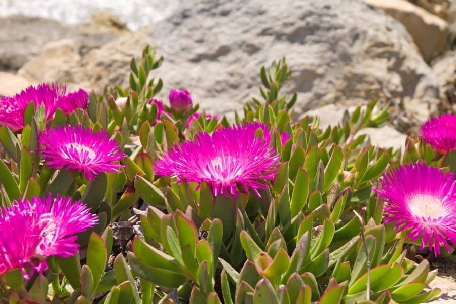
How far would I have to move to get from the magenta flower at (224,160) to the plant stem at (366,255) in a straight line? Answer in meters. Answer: 0.080
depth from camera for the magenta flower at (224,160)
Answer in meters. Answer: 0.375
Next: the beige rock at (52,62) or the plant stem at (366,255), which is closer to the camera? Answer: plant stem
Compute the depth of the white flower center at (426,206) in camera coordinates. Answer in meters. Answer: 0.390
